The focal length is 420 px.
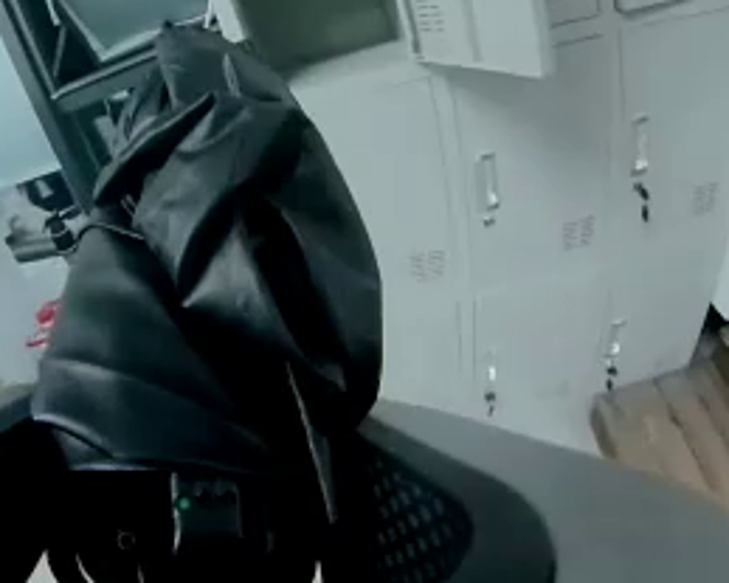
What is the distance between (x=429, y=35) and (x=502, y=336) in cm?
62.6

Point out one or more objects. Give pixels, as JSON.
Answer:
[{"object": "folded black umbrella", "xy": [204, 297]}]

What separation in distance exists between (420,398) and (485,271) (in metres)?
0.368

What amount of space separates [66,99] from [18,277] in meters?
0.709

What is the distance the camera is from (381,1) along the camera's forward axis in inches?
33.95

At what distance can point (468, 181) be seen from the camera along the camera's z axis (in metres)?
0.739

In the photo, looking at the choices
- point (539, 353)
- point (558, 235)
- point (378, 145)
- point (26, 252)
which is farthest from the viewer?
point (26, 252)

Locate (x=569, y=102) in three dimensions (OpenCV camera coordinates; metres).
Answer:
(0.347, -0.279, 0.667)

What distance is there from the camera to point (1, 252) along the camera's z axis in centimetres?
113.6

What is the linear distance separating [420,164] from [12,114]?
163.1cm

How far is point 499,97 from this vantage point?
65.4cm

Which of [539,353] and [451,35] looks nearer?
[451,35]

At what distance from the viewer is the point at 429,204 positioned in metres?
0.760

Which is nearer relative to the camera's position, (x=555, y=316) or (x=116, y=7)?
(x=555, y=316)

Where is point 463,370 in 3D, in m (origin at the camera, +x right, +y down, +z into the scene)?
(0.220, 0.175, 1.017)

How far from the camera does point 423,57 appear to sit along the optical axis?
1.963 feet

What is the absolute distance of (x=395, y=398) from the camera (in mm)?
1068

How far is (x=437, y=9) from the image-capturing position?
51.1cm
